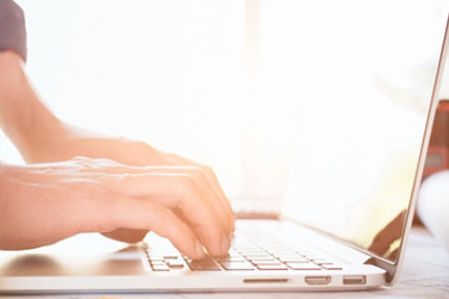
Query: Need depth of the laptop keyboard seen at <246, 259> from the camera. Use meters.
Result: 0.480
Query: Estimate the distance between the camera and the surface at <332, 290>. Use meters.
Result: 0.442
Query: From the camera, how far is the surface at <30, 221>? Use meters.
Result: 0.461
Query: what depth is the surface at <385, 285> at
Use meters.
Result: 0.449
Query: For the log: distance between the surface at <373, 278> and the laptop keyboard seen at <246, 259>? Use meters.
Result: 0.074
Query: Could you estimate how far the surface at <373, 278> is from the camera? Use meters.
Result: 0.441
